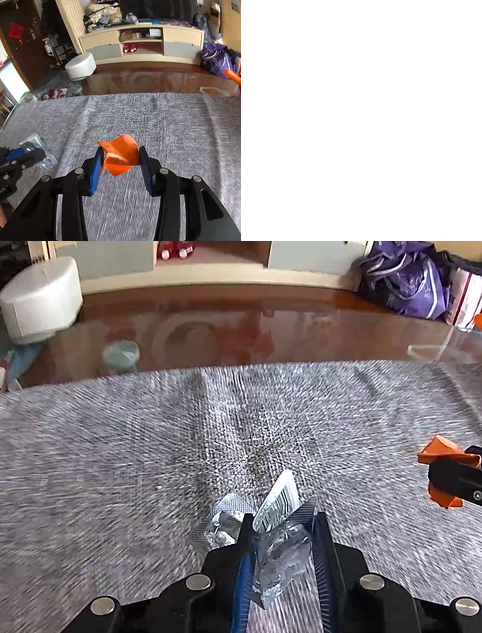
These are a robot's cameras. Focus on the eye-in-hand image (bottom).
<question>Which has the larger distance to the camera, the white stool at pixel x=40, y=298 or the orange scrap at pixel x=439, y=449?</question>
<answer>white stool</answer>
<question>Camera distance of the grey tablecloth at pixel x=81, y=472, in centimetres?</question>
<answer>23.4</answer>
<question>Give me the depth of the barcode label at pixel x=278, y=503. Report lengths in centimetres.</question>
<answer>11.3</answer>
